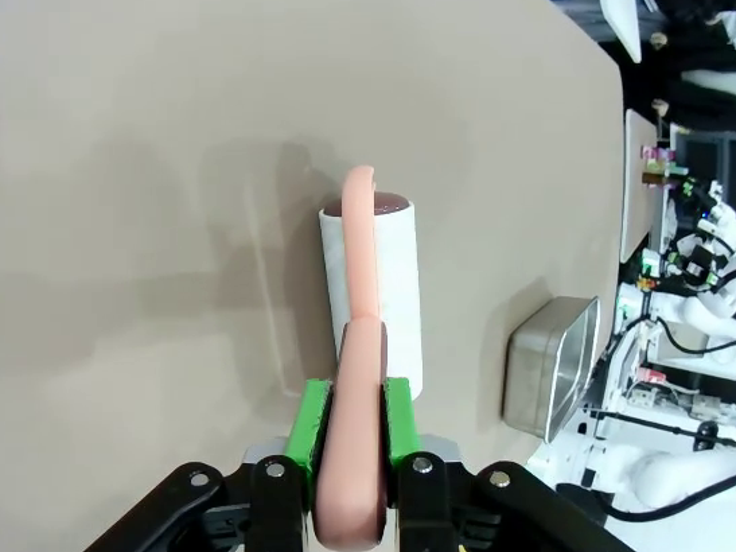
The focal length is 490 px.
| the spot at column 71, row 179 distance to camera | 144 mm. |
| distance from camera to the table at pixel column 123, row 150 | 158 mm. |
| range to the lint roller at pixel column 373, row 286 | 186 mm. |
